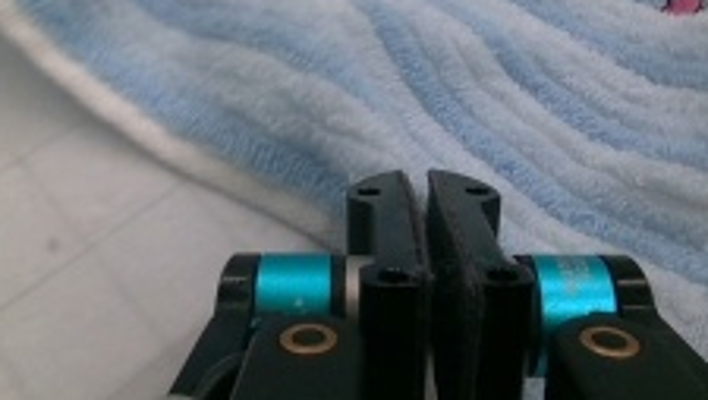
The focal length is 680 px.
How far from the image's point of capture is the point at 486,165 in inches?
4.27

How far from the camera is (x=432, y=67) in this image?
0.444 ft

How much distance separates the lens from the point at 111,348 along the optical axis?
0.105 m

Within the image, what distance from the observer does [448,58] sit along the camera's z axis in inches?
5.35

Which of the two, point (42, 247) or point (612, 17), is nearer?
point (42, 247)

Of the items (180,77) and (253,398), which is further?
(180,77)

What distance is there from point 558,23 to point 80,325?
0.108 meters

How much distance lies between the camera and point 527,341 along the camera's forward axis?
7.7cm

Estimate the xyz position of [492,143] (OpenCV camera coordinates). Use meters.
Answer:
(0.023, -0.009, 0.113)

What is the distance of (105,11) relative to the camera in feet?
0.449

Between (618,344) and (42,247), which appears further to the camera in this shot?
(42,247)

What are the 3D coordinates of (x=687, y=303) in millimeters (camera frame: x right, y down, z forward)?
(47, 15, 96)

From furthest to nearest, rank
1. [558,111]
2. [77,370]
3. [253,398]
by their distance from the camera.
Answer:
[558,111] → [77,370] → [253,398]

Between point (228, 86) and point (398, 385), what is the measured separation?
74mm

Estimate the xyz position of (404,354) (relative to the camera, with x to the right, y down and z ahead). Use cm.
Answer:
(0.6, 1.7, 7.6)

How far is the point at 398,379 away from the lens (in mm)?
77

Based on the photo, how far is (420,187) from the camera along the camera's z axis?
0.104 m

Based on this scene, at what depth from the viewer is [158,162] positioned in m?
0.124

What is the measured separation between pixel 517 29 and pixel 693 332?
0.072 meters

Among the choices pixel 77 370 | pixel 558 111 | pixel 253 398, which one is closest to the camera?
pixel 253 398

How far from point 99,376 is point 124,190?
0.033 m

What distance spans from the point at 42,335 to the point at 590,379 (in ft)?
0.269
